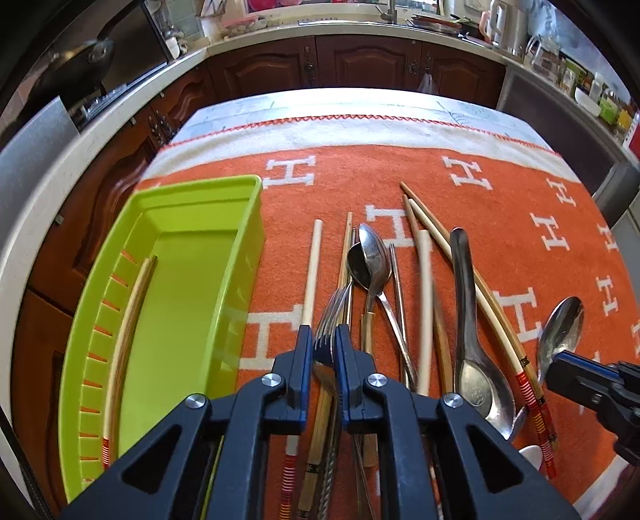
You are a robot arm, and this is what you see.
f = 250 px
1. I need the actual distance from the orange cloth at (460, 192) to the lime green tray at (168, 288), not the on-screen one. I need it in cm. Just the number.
25.1
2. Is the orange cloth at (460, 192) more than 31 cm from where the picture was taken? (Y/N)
N.
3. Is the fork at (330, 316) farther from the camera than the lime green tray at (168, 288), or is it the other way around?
lime green tray
